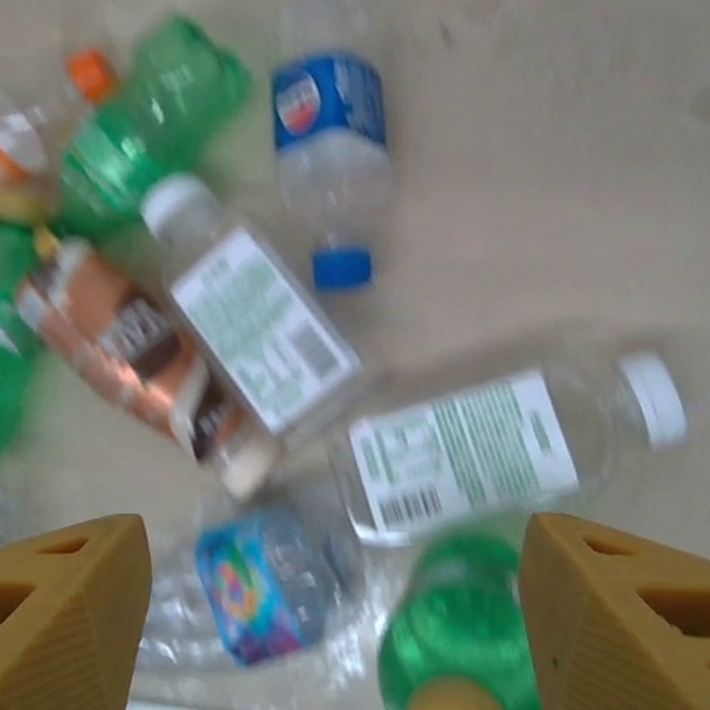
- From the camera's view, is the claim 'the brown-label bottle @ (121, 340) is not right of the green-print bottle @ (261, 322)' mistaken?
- No.
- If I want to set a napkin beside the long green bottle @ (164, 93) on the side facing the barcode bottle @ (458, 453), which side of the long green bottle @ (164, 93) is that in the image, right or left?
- Right.
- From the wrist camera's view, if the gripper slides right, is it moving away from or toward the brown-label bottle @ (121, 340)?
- Away from.
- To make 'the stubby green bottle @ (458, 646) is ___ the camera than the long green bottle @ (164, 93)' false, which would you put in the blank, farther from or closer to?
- Farther from.
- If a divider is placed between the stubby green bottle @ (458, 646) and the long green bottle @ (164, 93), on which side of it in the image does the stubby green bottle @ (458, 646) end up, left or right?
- Right.
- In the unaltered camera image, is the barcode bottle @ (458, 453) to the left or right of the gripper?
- Right.
